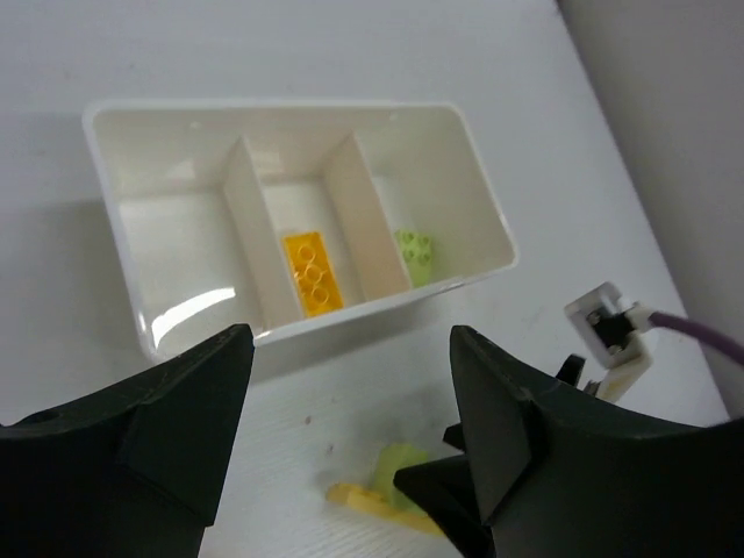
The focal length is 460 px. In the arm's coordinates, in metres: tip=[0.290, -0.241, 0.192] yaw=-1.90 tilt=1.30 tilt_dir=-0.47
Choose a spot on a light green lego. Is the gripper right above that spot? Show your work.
Light green lego: at (414, 244)
Where the gripper would land: (235, 402)
Error right in the picture ≈ 0.132 m
Error up in the picture ≈ 0.137 m
Picture right, in the arm's axes = (cos(yaw), sin(yaw)) = (cos(-1.90), sin(-1.90)) = (-0.323, -0.946)
Picture up, in the arm's axes = (-sin(yaw), cos(yaw)) = (0.946, -0.323)
Move = error right · picture right + error up · picture up = 0.132 · (-0.323, -0.946) + 0.137 · (0.946, -0.323) = (0.087, -0.169) m
New position = tip + move = (0.290, -0.241) + (0.087, -0.169) = (0.377, -0.410) m
Distance to move = √(0.087² + (-0.169)²) = 0.190 m
Lined up (within 0.02 m)? 0.190 ≥ 0.02, so no
